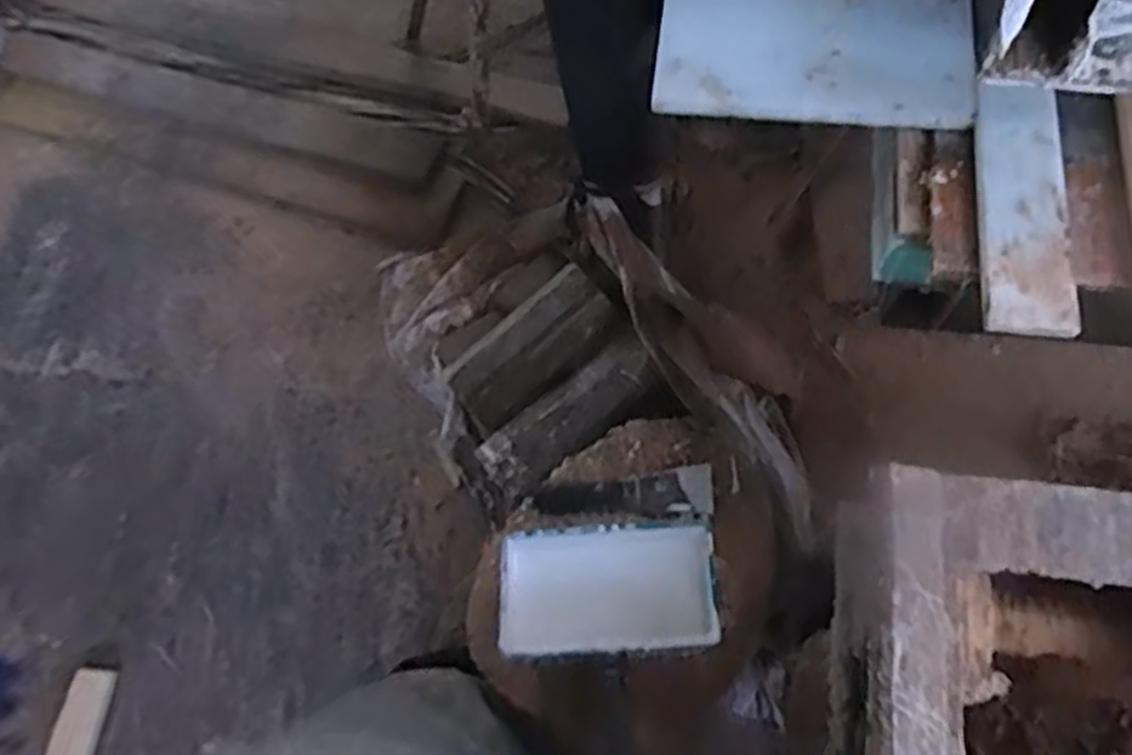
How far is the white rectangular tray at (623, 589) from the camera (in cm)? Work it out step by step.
Edge pixels: (498, 596), (714, 583)
True span ≈ 18.8 cm
Span in pixels = √((714 - 498)² + (596 - 583)²) = 216 px
Focal length ≈ 860 px
Depth = focal length · true span / span in pixels = 860 · 18.8 / 216 = 74.9 cm
